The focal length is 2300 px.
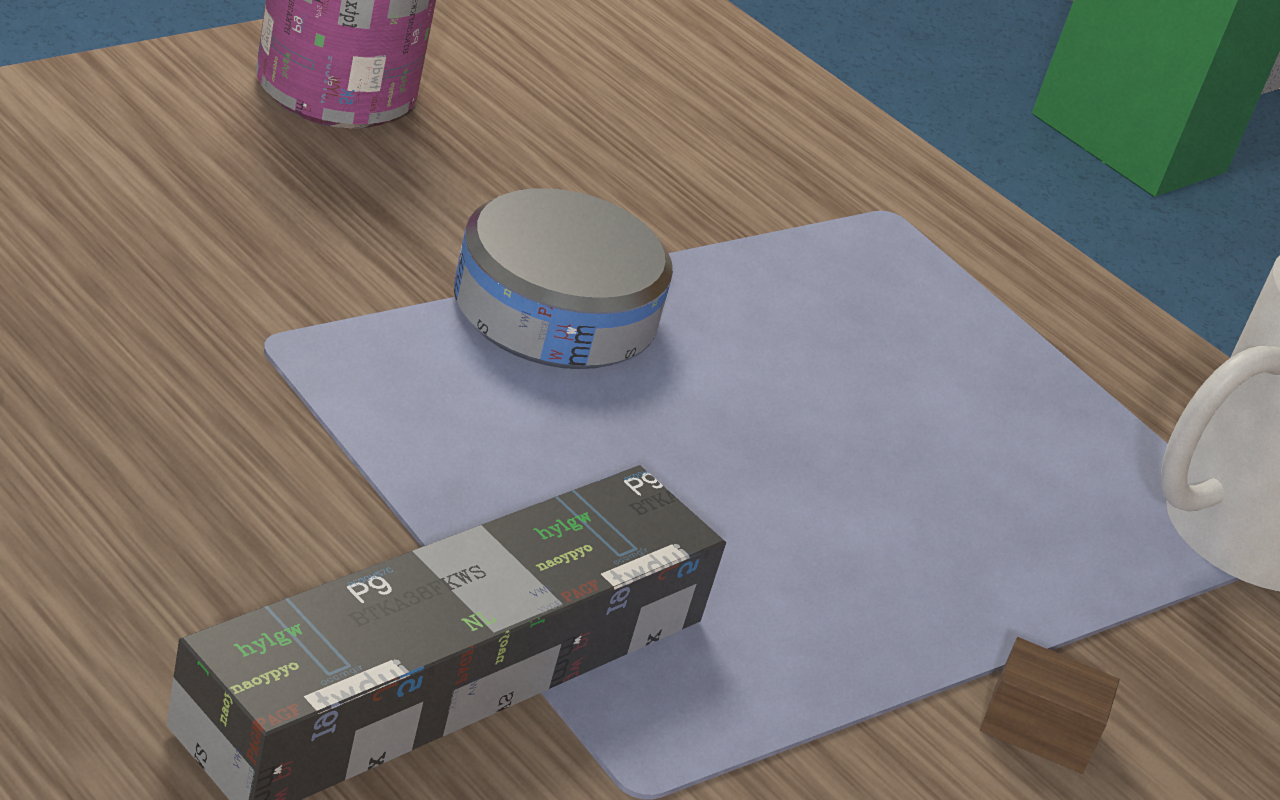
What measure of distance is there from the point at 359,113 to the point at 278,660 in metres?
0.383

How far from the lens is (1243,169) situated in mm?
2579

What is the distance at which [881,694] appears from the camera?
2.615 ft

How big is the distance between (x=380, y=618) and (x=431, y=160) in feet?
1.146

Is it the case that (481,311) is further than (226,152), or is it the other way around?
(226,152)

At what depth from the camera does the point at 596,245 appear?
921 millimetres

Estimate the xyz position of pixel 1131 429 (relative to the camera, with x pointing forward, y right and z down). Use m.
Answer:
(0.967, 0.207, 0.012)

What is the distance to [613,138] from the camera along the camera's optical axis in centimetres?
106.8

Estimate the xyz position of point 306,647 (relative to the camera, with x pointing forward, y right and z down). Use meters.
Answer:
(0.696, -0.101, 0.075)

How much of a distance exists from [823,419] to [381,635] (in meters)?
0.271

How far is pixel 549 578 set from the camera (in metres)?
0.747

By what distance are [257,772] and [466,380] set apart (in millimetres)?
249

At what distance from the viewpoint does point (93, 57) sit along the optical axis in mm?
1021

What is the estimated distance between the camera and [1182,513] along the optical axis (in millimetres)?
912

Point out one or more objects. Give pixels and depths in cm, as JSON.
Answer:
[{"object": "can", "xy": [562, 278], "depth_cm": 89.6}, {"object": "mug", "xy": [1233, 454], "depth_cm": 88.2}]

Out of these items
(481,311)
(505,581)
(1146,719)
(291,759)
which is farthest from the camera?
(481,311)

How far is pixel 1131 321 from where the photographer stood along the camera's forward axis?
104.2 centimetres

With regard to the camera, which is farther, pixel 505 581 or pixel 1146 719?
pixel 1146 719
